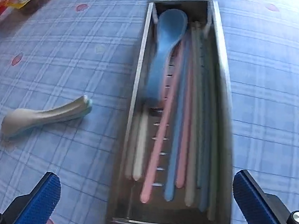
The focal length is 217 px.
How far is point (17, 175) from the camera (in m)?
0.232
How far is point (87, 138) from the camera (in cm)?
24.0
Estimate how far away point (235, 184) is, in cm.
10.4
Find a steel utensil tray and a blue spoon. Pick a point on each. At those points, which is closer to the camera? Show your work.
Steel utensil tray: pixel (136, 88), depth ≈ 21.2 cm
Blue spoon: pixel (164, 53), depth ≈ 24.8 cm
Depths: 21.2 < 24.8
Closer to the camera: steel utensil tray
